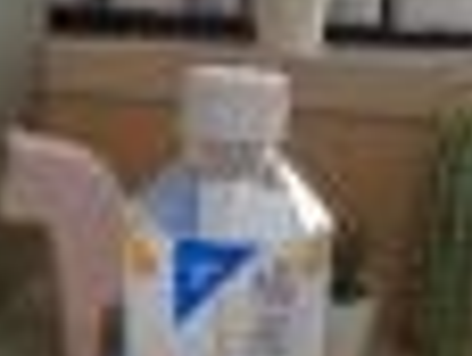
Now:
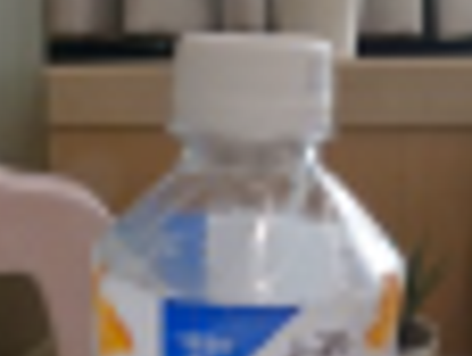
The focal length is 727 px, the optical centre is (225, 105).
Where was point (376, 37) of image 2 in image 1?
[339, 26]
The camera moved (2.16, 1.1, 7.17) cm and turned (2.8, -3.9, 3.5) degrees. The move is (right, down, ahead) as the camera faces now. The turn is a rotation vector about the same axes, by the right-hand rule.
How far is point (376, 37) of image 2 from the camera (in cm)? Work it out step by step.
In image 1: (339, 26)
Lens distortion: small
Corrected for the turn = (339, 26) rotated by (-2.8, 3.9, -3.5) degrees = (386, 53)
Disparity in y = 53 − 37 = 16 px
Pixels from centre = 53 − 105 = -52 px
Depth = (focal length × move down − pixels from centre × move ahead) ÷ disparity = (727 × 1.1 − (-52) × 7.17) ÷ 16 = (799.7 − (-372.84)) ÷ 16 = 1172.54 ÷ 16 = 73.3 cm
